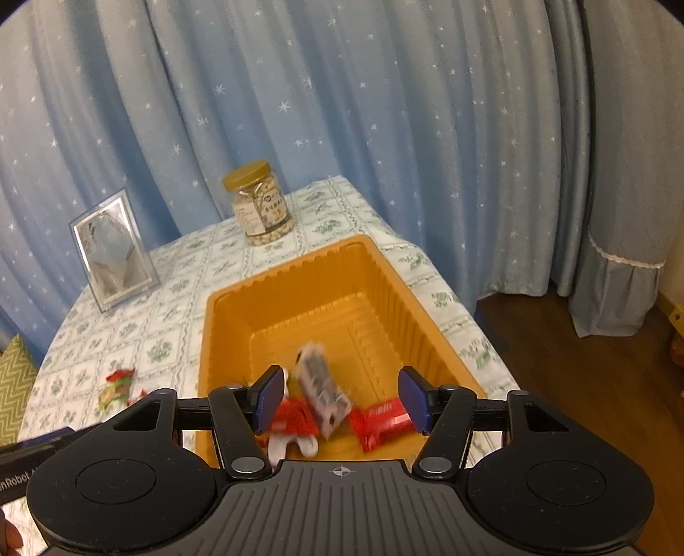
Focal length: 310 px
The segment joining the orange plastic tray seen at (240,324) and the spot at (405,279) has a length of 215 mm.
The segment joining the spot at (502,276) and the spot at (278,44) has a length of 1189 mm.
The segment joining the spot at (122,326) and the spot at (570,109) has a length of 1379 mm.
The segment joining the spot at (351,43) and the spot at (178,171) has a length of 550 mm.
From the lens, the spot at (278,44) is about 560 mm away.
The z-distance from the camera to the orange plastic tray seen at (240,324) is 386 mm.
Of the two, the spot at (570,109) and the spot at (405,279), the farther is the spot at (570,109).
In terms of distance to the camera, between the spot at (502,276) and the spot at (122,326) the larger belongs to the spot at (502,276).
